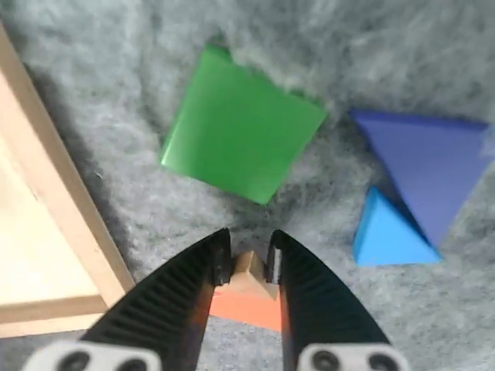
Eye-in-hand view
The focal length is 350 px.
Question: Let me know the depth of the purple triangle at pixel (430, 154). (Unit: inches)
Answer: The camera is 4.0 inches from the purple triangle at pixel (430, 154).

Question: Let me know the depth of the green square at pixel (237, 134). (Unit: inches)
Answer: The camera is 3.8 inches from the green square at pixel (237, 134).

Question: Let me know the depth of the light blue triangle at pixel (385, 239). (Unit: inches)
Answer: The camera is 4.9 inches from the light blue triangle at pixel (385, 239).

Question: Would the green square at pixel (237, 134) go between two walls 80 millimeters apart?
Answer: yes

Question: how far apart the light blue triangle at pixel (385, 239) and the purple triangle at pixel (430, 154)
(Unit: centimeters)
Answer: Roughly 3.7 centimeters in a straight line.

